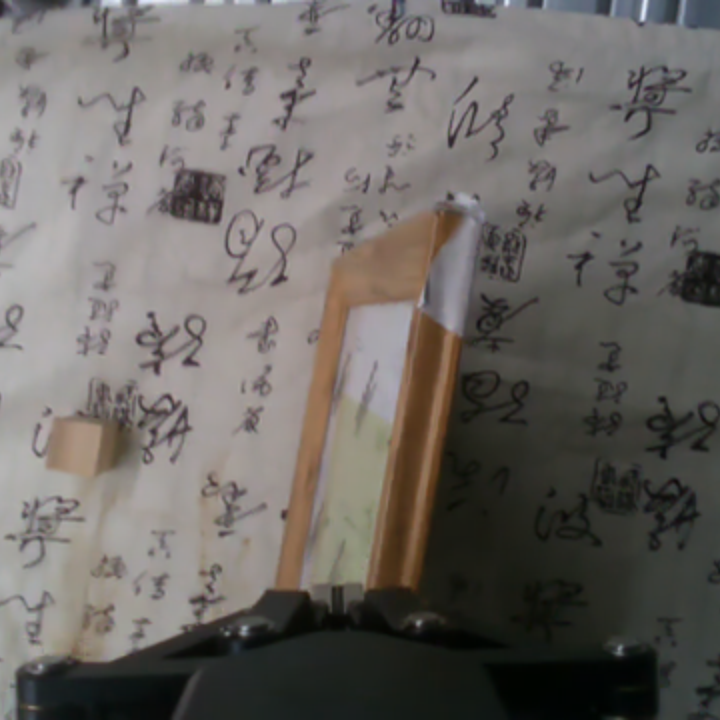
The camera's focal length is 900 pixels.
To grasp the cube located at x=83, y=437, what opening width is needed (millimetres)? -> roughly 39 mm
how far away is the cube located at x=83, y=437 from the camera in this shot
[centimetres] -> roughly 51.5 cm
